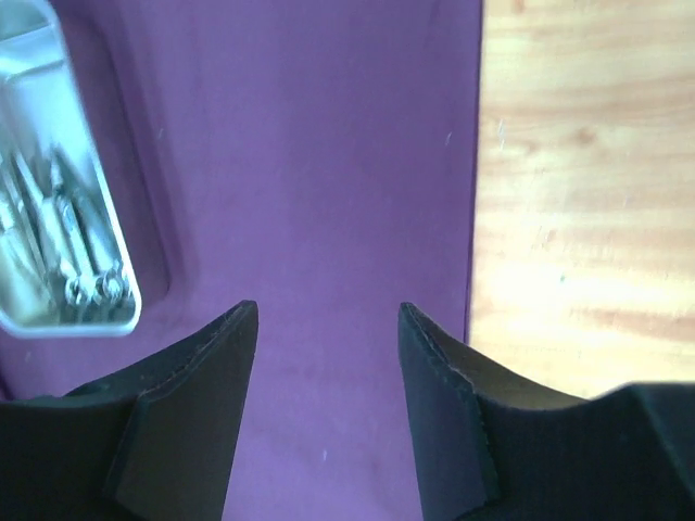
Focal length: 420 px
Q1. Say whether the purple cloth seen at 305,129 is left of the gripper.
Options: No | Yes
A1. Yes

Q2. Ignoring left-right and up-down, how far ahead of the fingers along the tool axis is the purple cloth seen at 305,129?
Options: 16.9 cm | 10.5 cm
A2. 16.9 cm

